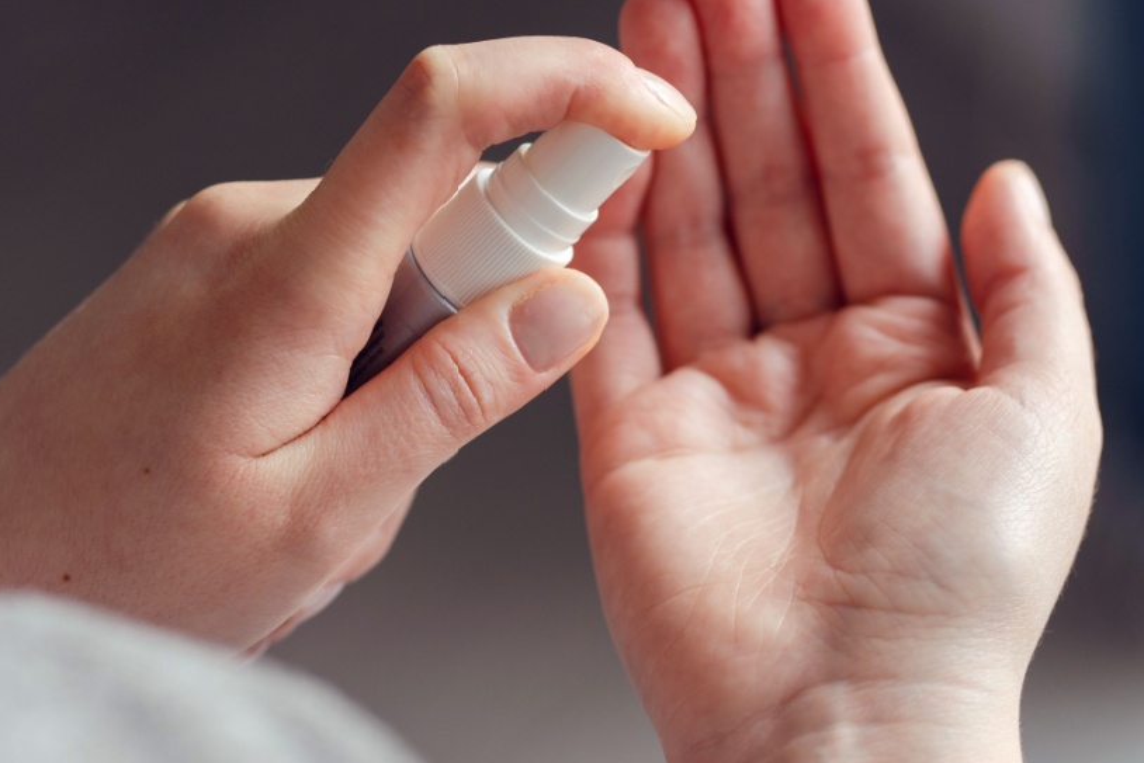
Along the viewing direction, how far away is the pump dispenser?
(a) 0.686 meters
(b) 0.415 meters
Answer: b
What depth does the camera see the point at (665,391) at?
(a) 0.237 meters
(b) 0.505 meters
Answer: b
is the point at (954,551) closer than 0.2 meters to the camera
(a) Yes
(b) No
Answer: b
